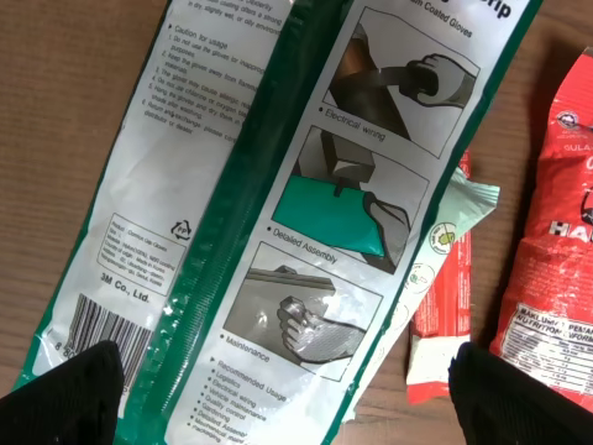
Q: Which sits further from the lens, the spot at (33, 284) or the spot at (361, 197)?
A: The spot at (33, 284)
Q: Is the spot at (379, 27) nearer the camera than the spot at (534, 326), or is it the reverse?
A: The spot at (379, 27)
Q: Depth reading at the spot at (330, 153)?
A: Roughly 14.5 centimeters
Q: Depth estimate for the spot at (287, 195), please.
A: Roughly 14.6 centimeters
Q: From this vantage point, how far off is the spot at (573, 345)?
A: Roughly 17.0 centimeters
